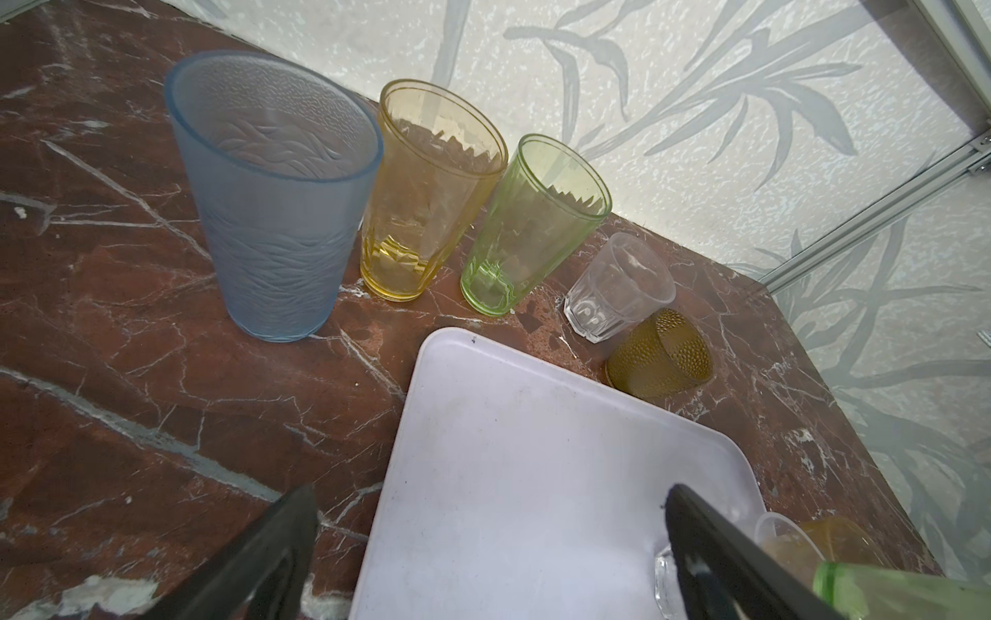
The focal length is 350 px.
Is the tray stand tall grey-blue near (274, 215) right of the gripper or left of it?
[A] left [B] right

A

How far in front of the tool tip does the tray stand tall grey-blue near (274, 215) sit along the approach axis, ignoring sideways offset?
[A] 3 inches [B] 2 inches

A

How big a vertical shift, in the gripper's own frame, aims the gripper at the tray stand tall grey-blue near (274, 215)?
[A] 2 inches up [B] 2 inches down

A

